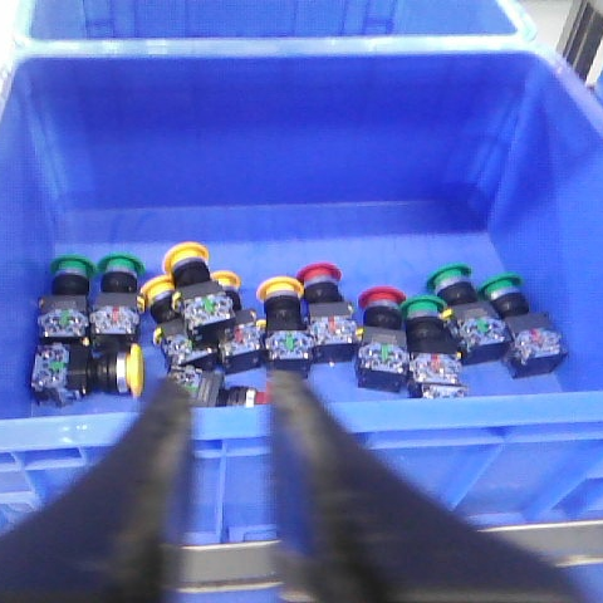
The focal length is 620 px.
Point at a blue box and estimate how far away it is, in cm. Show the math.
Position in the image: (43, 19)
Edges: (16, 21), (530, 21)
Size in pixels = 530 − 16 = 514 px
Physical size ≈ 42.2 cm
Depth = focal length × physical size / size in pixels = 620 × 42.2 / 514 = 50.9 cm
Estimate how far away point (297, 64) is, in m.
0.48
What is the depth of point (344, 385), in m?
0.47
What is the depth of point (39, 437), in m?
0.27
